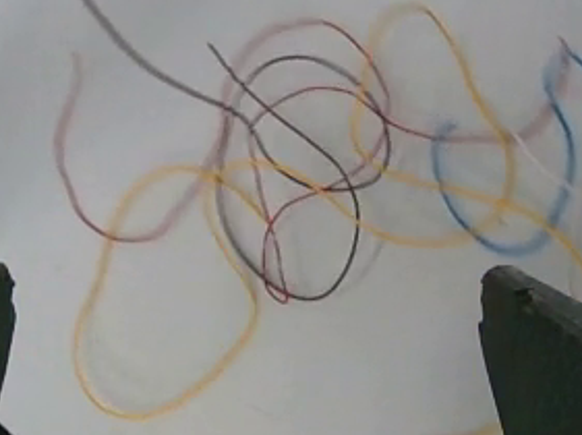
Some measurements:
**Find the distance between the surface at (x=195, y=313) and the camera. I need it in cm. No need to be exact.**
Around 45 cm.

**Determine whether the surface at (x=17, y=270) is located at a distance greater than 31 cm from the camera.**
yes

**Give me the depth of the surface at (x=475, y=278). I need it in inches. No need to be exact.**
The depth is 16 in.

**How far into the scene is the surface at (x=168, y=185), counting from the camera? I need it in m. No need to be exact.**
Close to 0.48 m.

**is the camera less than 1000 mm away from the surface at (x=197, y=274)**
yes

